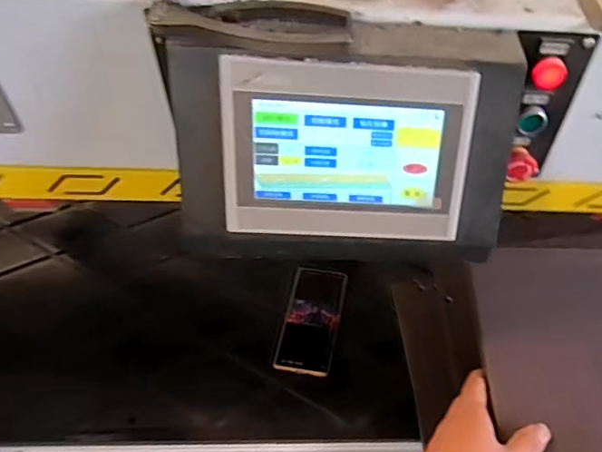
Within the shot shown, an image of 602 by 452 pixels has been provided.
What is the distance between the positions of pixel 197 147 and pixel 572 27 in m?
0.33

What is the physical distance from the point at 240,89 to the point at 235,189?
8.5 cm

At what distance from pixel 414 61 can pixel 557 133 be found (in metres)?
0.21

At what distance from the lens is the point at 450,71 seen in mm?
412

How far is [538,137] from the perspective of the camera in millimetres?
526

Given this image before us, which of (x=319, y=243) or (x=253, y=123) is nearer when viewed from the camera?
(x=253, y=123)

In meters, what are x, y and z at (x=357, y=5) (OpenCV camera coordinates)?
(0.047, -0.183, 0.442)

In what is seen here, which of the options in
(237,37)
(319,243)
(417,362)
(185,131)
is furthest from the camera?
(417,362)

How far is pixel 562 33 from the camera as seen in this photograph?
0.43 m

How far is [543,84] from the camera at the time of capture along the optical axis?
458 mm

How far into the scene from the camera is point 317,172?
45.8cm

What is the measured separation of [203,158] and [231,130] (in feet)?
0.12

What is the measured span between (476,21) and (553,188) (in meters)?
0.25

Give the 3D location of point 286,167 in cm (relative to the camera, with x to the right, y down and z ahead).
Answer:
(-1.1, -4.9, 45.7)

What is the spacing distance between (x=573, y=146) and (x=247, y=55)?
352 millimetres

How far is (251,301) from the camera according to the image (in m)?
0.80

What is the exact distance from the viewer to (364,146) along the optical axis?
0.45 metres

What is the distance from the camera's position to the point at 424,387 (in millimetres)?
672

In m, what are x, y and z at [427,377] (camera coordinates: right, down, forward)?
(0.161, 0.193, 0.672)

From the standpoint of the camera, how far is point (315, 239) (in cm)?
49.7

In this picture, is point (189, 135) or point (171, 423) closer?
point (189, 135)

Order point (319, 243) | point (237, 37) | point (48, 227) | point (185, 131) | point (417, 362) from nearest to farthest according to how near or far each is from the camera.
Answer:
point (237, 37) → point (185, 131) → point (319, 243) → point (417, 362) → point (48, 227)
